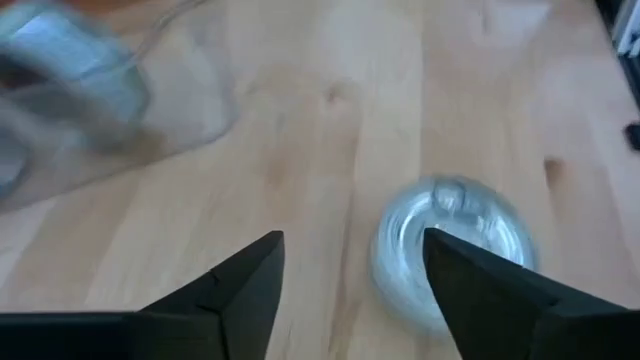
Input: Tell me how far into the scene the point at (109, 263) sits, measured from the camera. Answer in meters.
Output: 0.193 m.
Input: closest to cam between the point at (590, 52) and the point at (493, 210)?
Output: The point at (493, 210) is nearer the lens.
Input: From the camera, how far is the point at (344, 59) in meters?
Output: Its depth is about 0.288 m.
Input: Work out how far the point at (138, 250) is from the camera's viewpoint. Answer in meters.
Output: The depth is 0.197 m.
